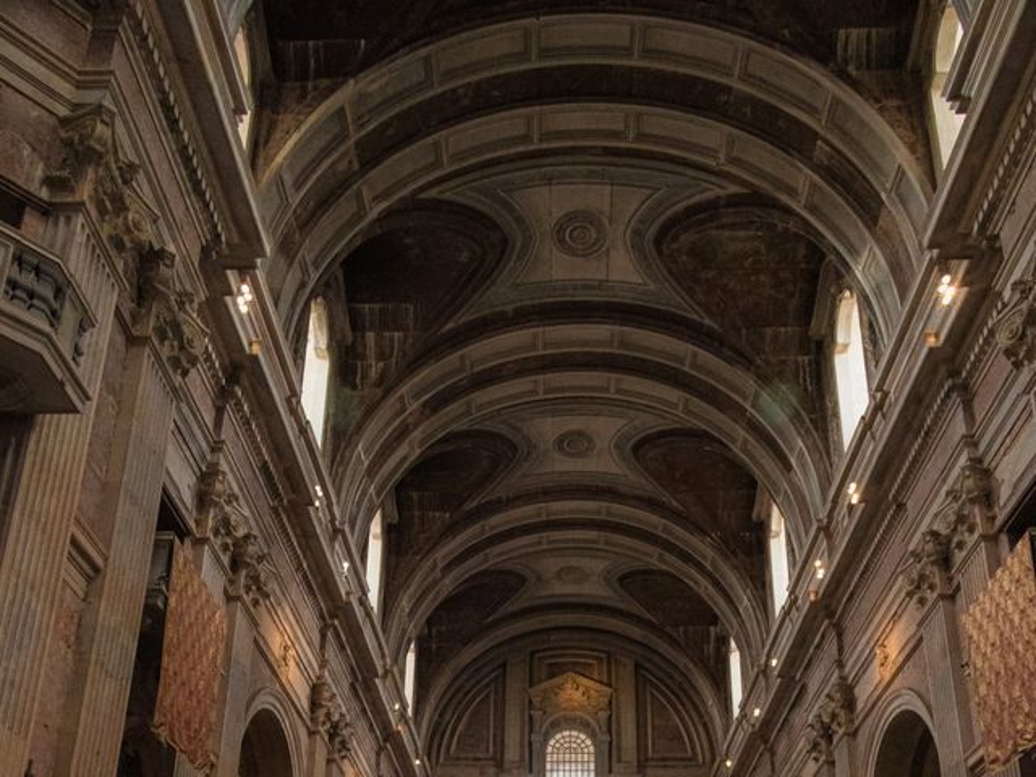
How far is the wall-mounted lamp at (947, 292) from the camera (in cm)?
1352.3
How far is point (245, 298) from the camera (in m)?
14.586
